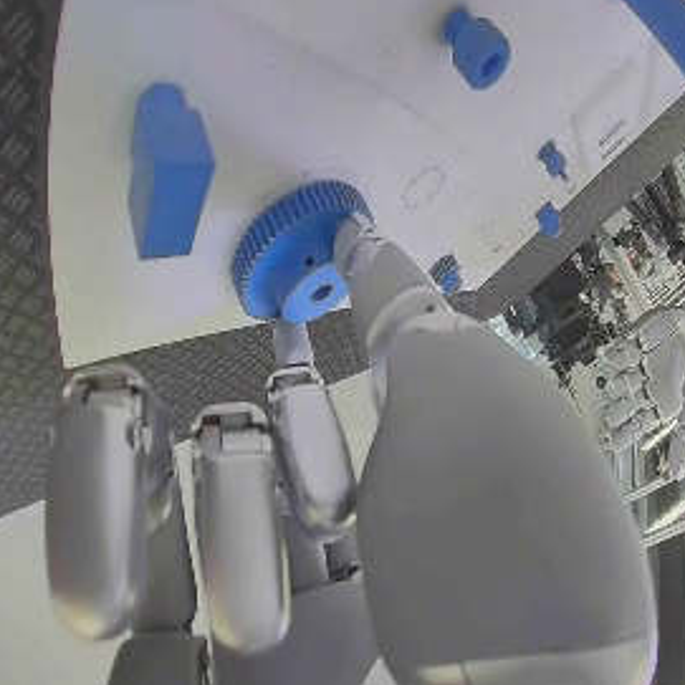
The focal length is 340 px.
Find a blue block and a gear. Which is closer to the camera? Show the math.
Blue block: at (170, 150), depth ≈ 5.0 cm
Gear: at (284, 261), depth ≈ 11.4 cm
Comparison: 5.0 < 11.4
Answer: blue block
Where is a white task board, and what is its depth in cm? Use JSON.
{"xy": [294, 21], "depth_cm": 5.8}
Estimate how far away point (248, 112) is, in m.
0.073
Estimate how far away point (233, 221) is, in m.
0.101
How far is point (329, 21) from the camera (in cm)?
6.2
